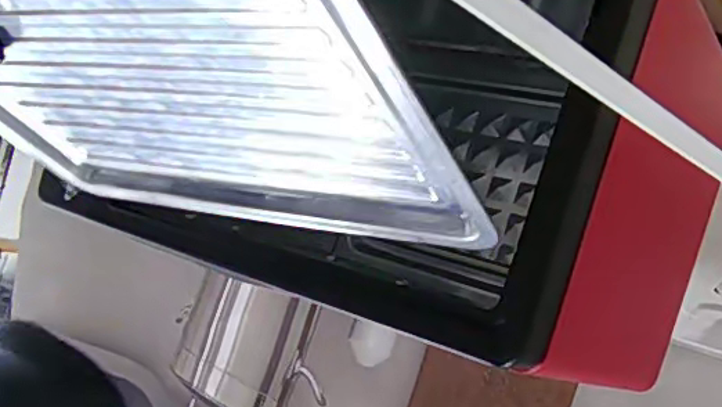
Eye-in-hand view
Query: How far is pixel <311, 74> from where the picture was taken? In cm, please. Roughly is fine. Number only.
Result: 23
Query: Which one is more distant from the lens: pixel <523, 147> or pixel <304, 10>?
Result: pixel <523, 147>
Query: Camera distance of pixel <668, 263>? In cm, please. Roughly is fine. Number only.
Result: 34
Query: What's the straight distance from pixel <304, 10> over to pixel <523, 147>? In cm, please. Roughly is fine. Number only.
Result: 12
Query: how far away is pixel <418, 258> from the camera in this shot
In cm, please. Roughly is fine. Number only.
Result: 30
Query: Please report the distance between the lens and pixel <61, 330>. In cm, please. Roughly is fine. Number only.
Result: 106
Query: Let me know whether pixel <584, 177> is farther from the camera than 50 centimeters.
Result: Nope.
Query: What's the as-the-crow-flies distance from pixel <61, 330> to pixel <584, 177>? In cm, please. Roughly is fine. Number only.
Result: 93
